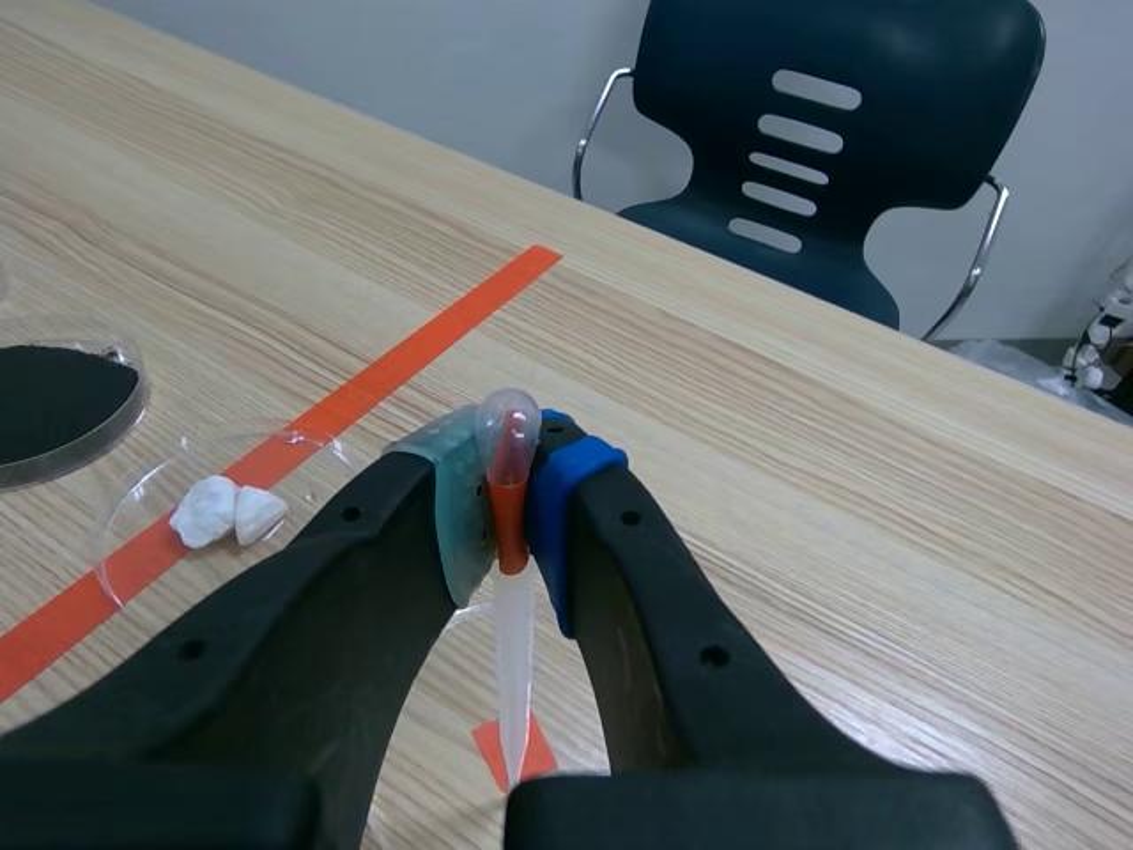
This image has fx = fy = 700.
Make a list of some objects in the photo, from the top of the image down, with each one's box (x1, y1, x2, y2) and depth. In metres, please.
- dark green chair: [574, 0, 1044, 338]; 0.853 m
- petri dish with black powder: [0, 317, 147, 491]; 0.277 m
- clear petri dish: [0, 317, 149, 491]; 0.308 m
- clear plastic bag: [949, 340, 1133, 425]; 1.349 m
- clear petri dish: [92, 423, 363, 634]; 0.256 m
- white stone: [170, 476, 237, 549]; 0.237 m
- white stone: [235, 487, 289, 545]; 0.243 m

